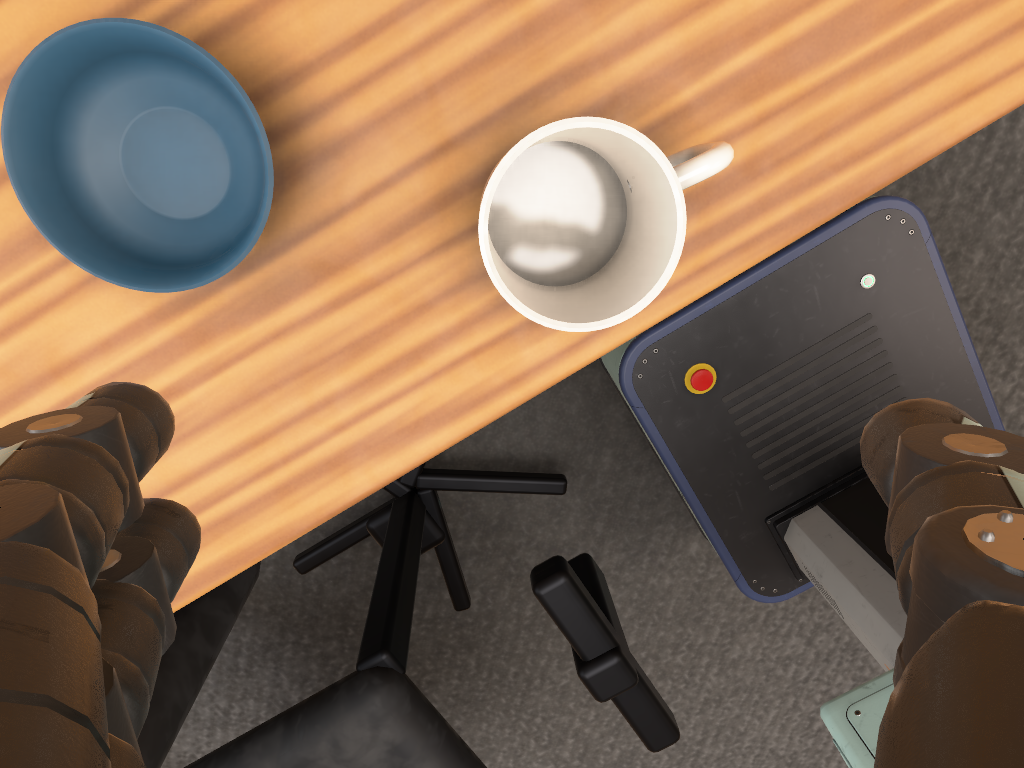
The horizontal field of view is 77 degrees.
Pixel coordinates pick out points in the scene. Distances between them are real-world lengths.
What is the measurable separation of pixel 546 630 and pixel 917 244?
1.008m

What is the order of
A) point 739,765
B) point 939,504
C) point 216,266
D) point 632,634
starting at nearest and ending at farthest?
point 939,504 < point 216,266 < point 632,634 < point 739,765

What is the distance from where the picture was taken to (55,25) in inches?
12.37

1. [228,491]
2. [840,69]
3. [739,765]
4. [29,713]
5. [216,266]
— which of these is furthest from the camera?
[739,765]

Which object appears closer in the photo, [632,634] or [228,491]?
[228,491]

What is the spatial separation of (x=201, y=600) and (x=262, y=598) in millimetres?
835

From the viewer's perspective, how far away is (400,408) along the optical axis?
39.0cm

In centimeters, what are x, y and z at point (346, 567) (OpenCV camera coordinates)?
(-33.8, 37.4, 130.1)

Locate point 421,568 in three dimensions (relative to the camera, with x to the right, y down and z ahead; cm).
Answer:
(-18.6, 38.0, 131.3)

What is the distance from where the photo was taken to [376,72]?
1.083ft

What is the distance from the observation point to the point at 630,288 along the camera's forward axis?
30.6cm

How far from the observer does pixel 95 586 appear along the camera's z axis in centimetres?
12.0

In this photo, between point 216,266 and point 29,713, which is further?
point 216,266

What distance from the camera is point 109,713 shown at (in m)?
0.094

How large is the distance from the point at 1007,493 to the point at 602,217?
278mm

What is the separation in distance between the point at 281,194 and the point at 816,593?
1.433m

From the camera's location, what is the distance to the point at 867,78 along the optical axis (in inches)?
13.65

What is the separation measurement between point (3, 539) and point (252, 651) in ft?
4.820

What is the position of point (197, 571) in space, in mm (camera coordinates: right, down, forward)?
(-205, 122, 416)

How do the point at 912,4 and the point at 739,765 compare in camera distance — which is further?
the point at 739,765

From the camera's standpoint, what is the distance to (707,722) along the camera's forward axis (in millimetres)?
1497

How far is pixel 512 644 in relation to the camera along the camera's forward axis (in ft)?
4.558
